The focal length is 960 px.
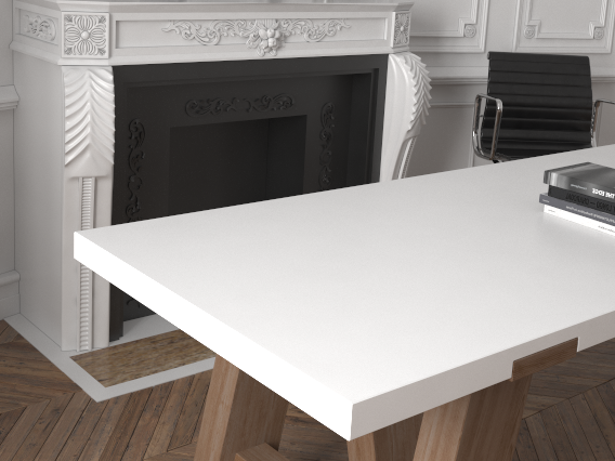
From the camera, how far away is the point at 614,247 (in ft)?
6.97

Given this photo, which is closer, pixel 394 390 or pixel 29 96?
pixel 394 390

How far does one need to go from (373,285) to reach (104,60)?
1529 millimetres

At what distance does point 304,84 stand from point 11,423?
1626mm

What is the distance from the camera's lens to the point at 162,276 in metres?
1.83

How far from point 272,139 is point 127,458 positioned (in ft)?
5.41

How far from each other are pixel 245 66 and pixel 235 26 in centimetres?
15

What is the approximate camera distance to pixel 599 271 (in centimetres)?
197

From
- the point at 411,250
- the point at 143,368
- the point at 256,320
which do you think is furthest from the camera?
the point at 143,368

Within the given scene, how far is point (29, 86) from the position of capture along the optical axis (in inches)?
125

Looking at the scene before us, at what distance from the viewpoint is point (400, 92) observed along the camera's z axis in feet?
12.3

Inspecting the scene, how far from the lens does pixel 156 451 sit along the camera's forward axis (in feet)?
8.80

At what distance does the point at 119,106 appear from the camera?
121 inches

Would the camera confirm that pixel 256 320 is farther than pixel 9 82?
No

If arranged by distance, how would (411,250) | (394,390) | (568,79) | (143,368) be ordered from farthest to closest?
(568,79) > (143,368) > (411,250) > (394,390)

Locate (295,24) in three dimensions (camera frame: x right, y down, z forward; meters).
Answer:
(-0.05, -0.75, 3.43)

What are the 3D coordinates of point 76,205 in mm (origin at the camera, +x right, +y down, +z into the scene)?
(-723, -83, 3060)

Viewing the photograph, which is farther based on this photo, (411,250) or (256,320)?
(411,250)

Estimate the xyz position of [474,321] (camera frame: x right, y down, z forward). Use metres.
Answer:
(0.29, 0.16, 1.69)

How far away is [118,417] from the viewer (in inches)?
112

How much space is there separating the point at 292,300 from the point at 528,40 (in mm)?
3137

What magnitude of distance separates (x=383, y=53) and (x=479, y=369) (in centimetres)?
233

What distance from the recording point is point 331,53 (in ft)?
11.6
